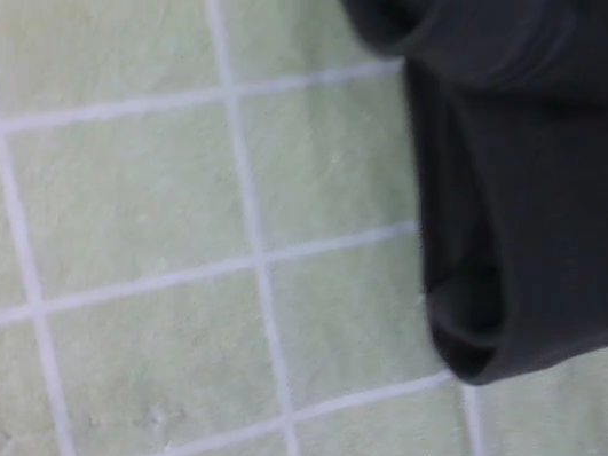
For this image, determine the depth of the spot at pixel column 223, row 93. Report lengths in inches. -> 8.9
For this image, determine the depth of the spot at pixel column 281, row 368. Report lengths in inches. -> 9.4
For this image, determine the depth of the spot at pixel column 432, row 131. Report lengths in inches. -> 9.5
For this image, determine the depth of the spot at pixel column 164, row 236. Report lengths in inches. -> 8.9
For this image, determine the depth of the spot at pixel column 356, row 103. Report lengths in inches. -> 9.3
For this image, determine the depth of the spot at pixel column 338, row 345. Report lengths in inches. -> 9.5
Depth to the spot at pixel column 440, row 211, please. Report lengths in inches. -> 9.5
